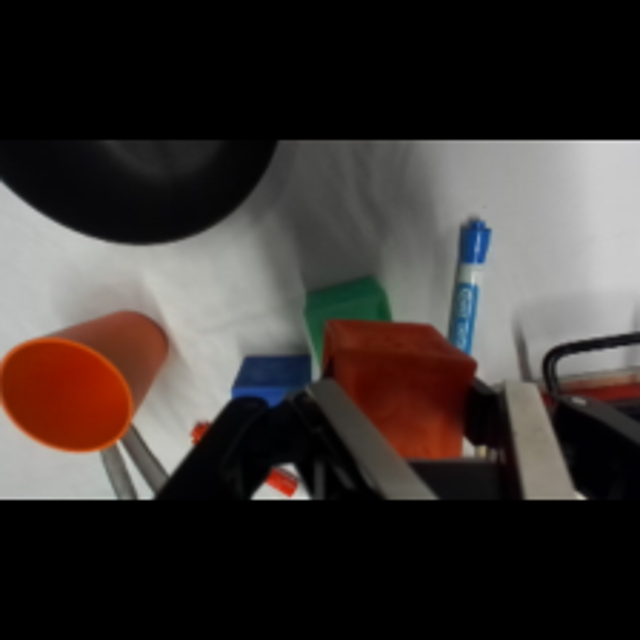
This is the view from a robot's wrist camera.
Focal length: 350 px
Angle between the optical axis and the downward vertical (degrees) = 18
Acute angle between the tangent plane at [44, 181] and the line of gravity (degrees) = 17
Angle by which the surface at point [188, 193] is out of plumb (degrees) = 40
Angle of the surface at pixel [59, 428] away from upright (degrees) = 10
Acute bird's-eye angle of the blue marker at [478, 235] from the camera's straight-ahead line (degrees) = 1
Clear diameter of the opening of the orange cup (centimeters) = 7.4
